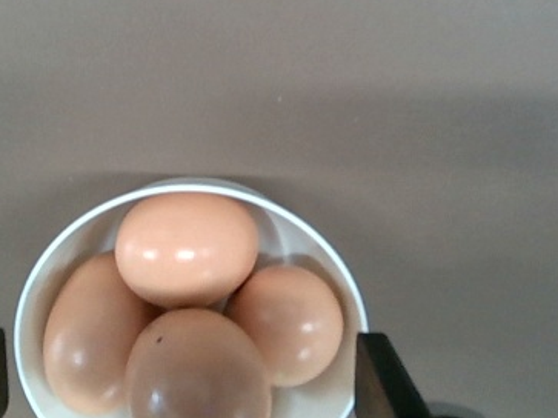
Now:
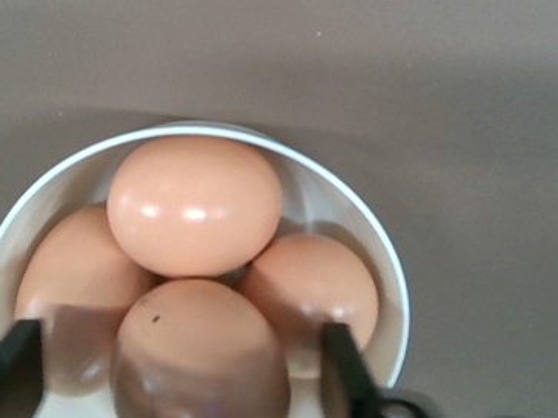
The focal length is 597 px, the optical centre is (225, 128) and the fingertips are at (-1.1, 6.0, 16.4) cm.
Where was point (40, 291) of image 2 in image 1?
[64, 327]
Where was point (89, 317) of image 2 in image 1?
[106, 345]
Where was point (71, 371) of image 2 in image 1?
[93, 391]
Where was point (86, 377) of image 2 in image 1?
[107, 395]
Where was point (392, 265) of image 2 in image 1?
[350, 287]
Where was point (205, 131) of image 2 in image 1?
[192, 188]
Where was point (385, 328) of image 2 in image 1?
[349, 340]
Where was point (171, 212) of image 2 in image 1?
[166, 255]
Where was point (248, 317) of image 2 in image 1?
[233, 335]
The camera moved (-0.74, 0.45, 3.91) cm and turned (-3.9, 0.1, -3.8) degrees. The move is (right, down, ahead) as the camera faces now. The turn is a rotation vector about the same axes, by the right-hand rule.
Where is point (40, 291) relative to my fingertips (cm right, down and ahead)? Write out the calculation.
Same point in image 1: (64, 327)
Lens distortion: small
Without the rotation = (64, 327) rotated by (3.9, -0.1, 3.8) degrees = (55, 272)
Parallax in y = 272 - 291 = -19 px
Pixels from centre = 272 - 128 = 144 px
Depth = (focal length × move down - pixels from centre × move ahead) / parallax = (597 × 0.45 - 144 × 3.91) / (-19) = (268.65 - 563.04) / (-19) = -294.39 / (-19) = 15.5 cm
Right of the camera = (x - centre x) × depth / focal length = (40 - 225) × 15.5 / 597 = -4.8 cm
Down from the camera = (y - centre y) × depth / focal length = (291 - 128) × 15.5 / 597 = 4.2 cm
From the fingertips = (right, down, depth) - fingertips = (-4.8, 4.2, 15.5) - (-1.1, 6.0, 16.4) = (-3.7, -1.8, -0.9) cm
If I closed now, would that point be between the fingertips? no
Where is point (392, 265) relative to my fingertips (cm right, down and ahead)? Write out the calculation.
Same point in image 1: (350, 287)
Lens distortion: small
Without the rotation = (350, 287) rotated by (3.9, -0.1, 3.8) degrees = (338, 252)
Parallax in x = 338 - 392 = -54 px
Pixels from centre = 338 - 225 = 113 px
Depth = (focal length × move right - pixels from centre × move ahead) / parallax = (597 × (-0.74) - 113 × 3.91) / (-54) = (-441.78 - 441.83) / (-54) = -883.61 / (-54) = 16.4 cm
Right of the camera = (x - centre x) × depth / focal length = (392 - 225) × 16.4 / 597 = 4.6 cm
Down from the camera = (y - centre y) × depth / focal length = (265 - 128) × 16.4 / 597 = 3.8 cm
From the fingertips = (right, down, depth) - fingertips = (4.6, 3.8, 16.4) - (-1.1, 6.0, 16.4) = (5.7, -2.2, 0.0) cm
If I closed now, would that point be between the fingertips? no
